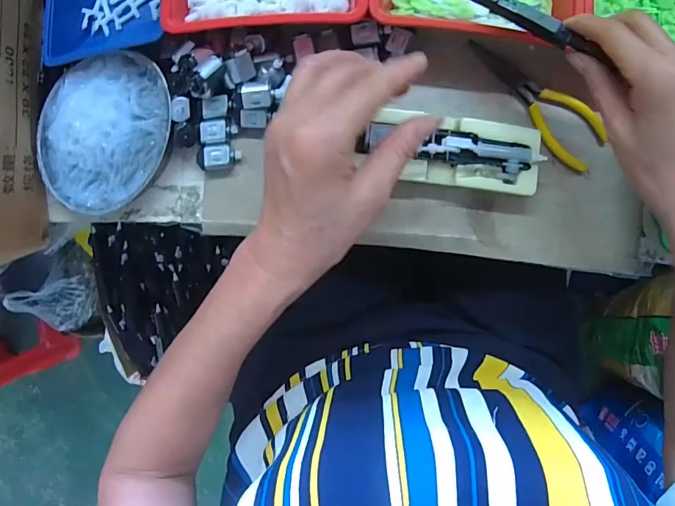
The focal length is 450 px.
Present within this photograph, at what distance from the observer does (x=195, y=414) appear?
0.879 ft

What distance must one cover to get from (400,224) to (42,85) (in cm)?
34.9

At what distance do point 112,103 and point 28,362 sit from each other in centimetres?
94.8

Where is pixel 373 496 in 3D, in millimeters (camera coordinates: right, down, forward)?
(15, 106, 177)

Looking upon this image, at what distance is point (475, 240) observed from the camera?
12.77 inches

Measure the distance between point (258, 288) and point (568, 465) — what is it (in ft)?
0.611

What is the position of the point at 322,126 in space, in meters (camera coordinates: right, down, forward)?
(-0.008, -0.059, 0.204)

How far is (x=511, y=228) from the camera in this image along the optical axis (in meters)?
0.318

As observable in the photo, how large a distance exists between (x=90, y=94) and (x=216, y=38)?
0.371 ft

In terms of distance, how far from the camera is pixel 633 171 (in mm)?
205

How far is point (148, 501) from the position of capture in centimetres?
24.7

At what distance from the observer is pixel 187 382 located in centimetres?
25.7

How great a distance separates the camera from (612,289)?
1.060 meters

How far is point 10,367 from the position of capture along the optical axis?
2.736ft

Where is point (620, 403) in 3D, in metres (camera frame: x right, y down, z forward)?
(0.699, 0.357, 0.913)

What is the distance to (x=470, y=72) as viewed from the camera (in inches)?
12.25
